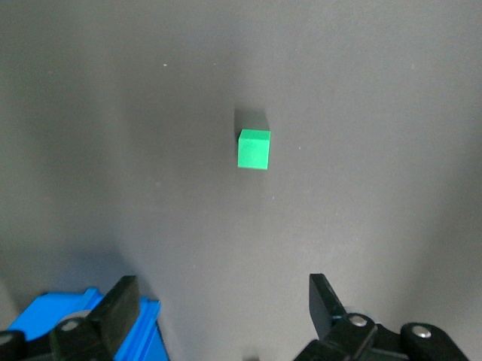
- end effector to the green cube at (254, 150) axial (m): 0.18
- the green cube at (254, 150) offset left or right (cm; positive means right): 2
